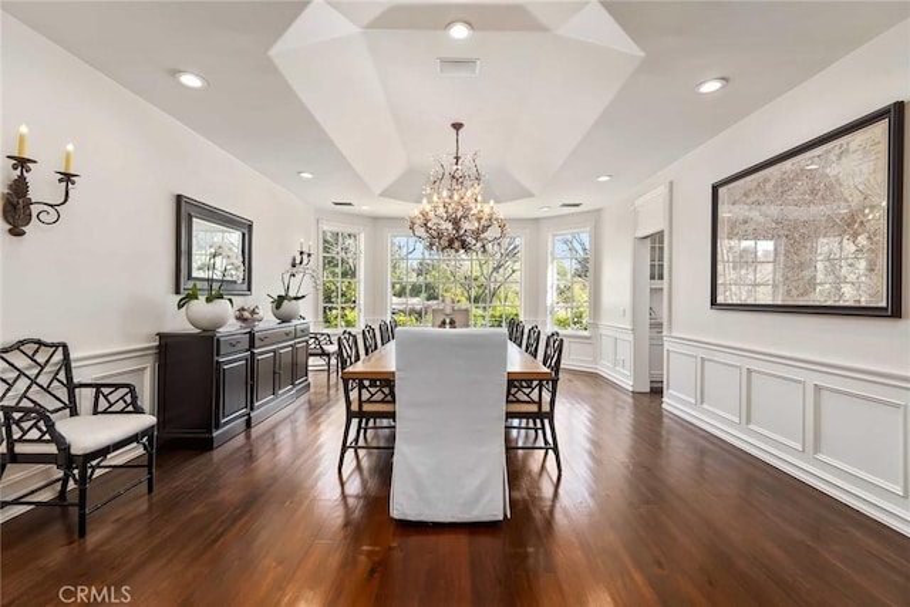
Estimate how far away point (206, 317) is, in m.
3.375
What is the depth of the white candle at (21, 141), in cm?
215.9
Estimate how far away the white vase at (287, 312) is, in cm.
484.2
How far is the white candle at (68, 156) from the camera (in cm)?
241.6
